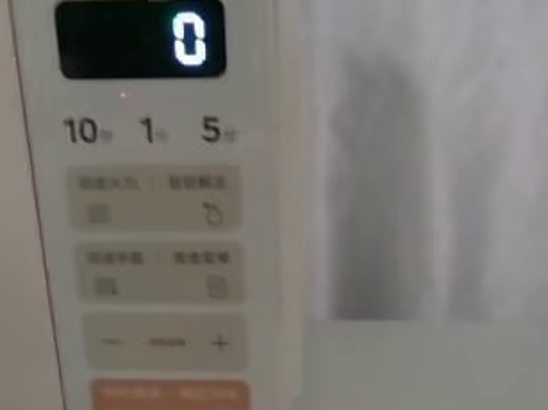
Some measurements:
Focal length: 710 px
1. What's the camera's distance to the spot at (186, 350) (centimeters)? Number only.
24.9
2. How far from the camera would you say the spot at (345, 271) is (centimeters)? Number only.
61.0
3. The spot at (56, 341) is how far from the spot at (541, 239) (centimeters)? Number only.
45.5
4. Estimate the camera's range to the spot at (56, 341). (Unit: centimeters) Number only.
25.2
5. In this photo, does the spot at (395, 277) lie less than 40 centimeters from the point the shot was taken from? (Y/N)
N
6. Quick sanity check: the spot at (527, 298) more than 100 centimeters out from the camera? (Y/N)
N
